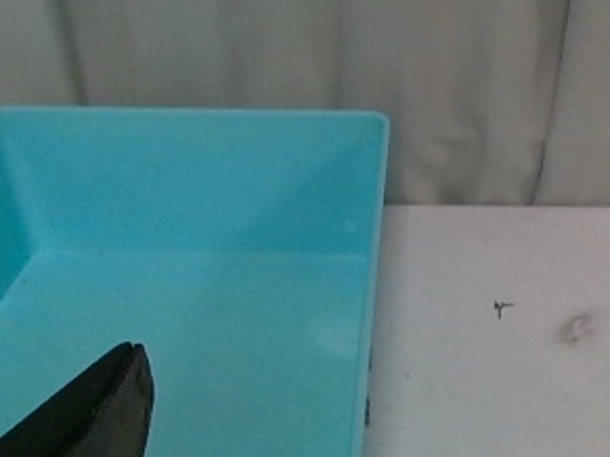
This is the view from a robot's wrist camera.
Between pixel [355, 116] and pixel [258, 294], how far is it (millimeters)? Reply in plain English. The vector from pixel [258, 294] to pixel [355, 116] has a length of 125 mm.
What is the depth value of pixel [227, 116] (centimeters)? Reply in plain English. In this image, the depth of pixel [227, 116] is roughly 48.1 cm.
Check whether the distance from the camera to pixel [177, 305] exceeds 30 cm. yep
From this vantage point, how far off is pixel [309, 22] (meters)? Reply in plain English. Relative to the camera, pixel [309, 22] sits at a depth of 0.485 m.
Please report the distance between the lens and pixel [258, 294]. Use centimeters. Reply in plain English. The distance from the camera to pixel [258, 294] is 51.4 cm.
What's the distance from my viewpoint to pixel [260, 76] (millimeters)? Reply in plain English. From the viewpoint of this photo, pixel [260, 76] is 510 mm away.
